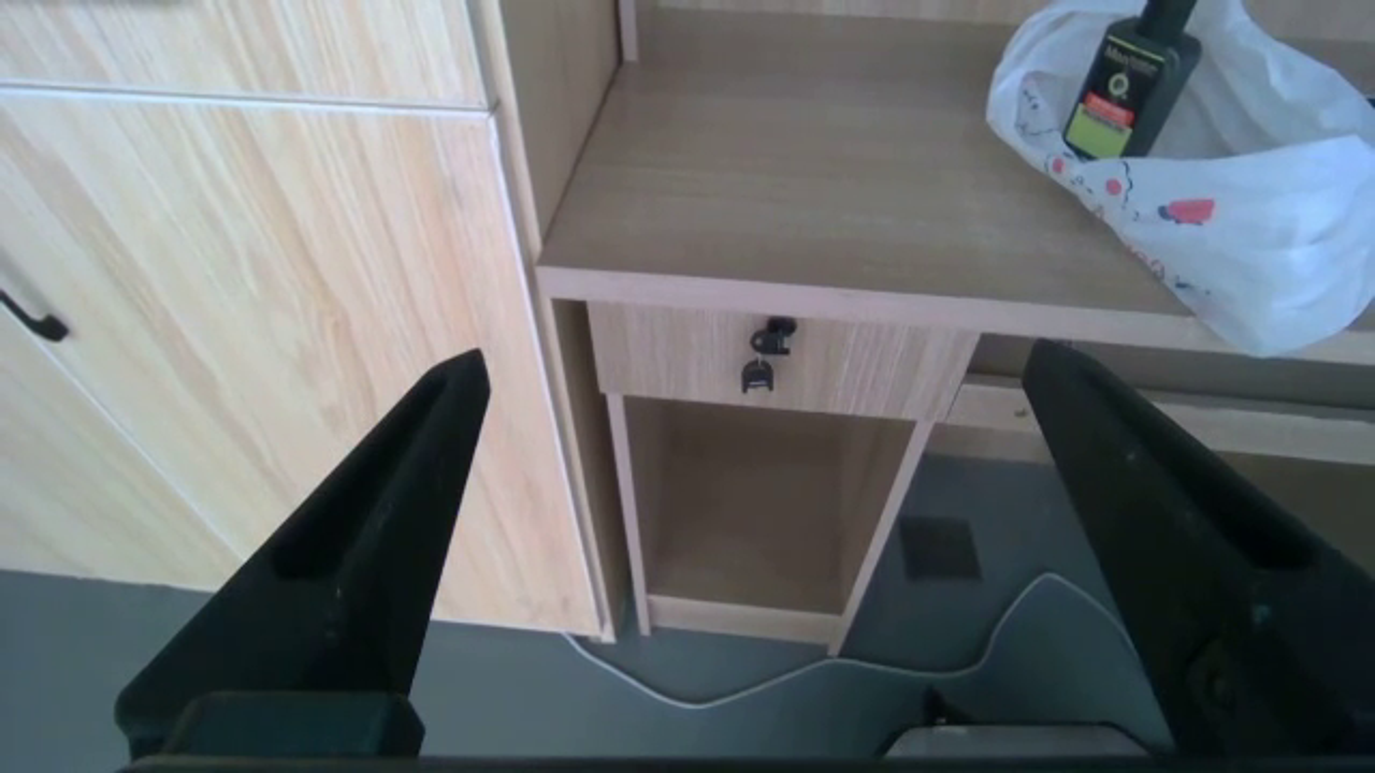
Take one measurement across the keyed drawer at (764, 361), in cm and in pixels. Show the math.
True size ~ 29.1 cm
Opposite edges: (597, 349), (961, 377)
Size in the image = sqrt((961 - 597)**2 + (377 - 349)**2) = 365 px
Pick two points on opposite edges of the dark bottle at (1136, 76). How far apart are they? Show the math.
True size ~ 6.5 cm
Opposite edges: (1096, 57), (1175, 96)
Size in the image = sqrt((1175 - 1096)**2 + (96 - 57)**2) = 88 px
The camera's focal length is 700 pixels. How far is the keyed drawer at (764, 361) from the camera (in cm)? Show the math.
Distance = focal length * true size / size in the image = 700 * 29.1 / 365 = 55.8 cm
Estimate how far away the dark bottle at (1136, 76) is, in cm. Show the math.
Distance = focal length * true size / size in the image = 700 * 6.5 / 88 = 51.7 cm
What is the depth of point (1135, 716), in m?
0.99
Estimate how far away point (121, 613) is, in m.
1.10
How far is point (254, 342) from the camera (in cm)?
60.2
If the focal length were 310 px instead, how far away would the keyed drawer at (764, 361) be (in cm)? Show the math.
Distance = focal length * true size / size in the image = 310 * 29.1 / 365 = 24.7 cm
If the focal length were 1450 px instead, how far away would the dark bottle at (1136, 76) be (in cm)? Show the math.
Distance = focal length * true size / size in the image = 1450 * 6.5 / 88 = 107.1 cm
